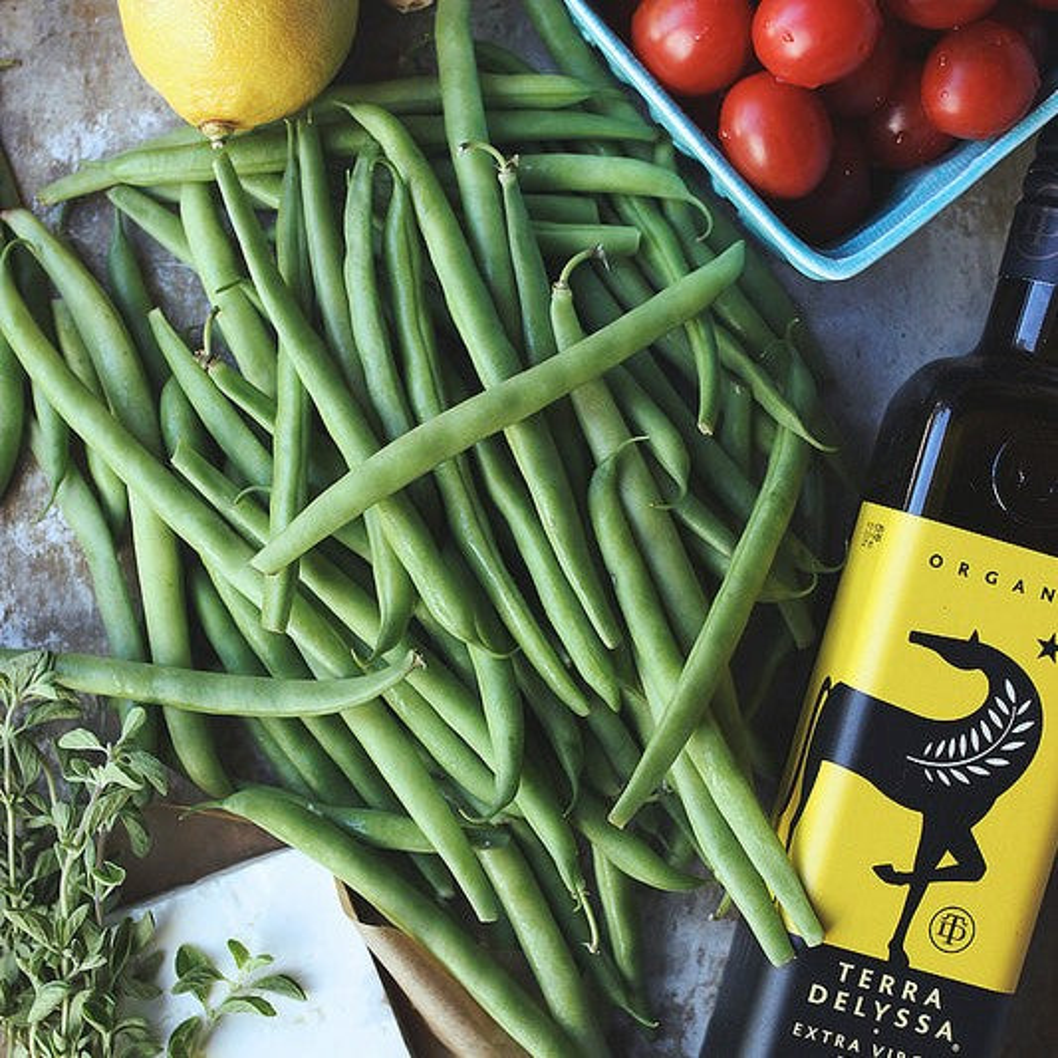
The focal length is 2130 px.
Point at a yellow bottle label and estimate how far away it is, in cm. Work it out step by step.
Position in the image: (931, 751)
Endpoints: (924, 969), (939, 525)
Span in pixels = √((939 − 924)² + (969 − 525)²) = 444 px
True span ≈ 10.6 cm
Distance = focal length × true span ÷ span in pixels = 2130 × 10.6 ÷ 444 = 50.9 cm
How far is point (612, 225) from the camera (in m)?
0.544
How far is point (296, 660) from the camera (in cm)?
53.6
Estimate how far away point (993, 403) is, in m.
0.503
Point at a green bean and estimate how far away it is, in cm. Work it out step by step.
Position in the image: (495, 358)
Endpoints: (376, 108), (608, 644)
Span in pixels = √((608 − 376)² + (644 − 108)²) = 584 px
True span ≈ 14.0 cm
Distance = focal length × true span ÷ span in pixels = 2130 × 14.0 ÷ 584 = 51.1 cm
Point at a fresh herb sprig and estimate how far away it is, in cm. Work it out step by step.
Position in the image: (227, 997)
Endpoints: (169, 1037), (270, 965)
Span in pixels = √((270 − 169)² + (1037 − 965)²) = 124 px
True span ≈ 3.1 cm
Distance = focal length × true span ÷ span in pixels = 2130 × 3.1 ÷ 124 = 53.2 cm
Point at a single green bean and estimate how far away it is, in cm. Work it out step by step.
Position in the image: (288, 401)
Endpoints: (280, 628), (292, 132)
Span in pixels = √((292 − 280)² + (628 − 132)²) = 496 px
True span ≈ 12.0 cm
Distance = focal length × true span ÷ span in pixels = 2130 × 12.0 ÷ 496 = 51.5 cm
